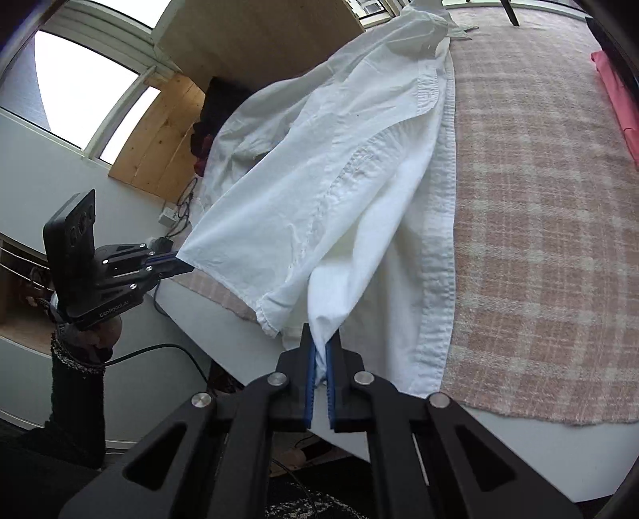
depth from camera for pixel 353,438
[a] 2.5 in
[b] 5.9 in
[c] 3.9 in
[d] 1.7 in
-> [b] 5.9 in
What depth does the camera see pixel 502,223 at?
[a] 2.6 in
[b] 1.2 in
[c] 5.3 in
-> [c] 5.3 in
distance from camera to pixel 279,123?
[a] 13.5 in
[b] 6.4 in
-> [a] 13.5 in
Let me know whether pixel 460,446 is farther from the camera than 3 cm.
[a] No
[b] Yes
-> [b] Yes
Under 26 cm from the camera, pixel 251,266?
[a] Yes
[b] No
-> [a] Yes
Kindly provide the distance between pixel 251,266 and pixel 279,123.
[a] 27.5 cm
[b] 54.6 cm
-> [a] 27.5 cm
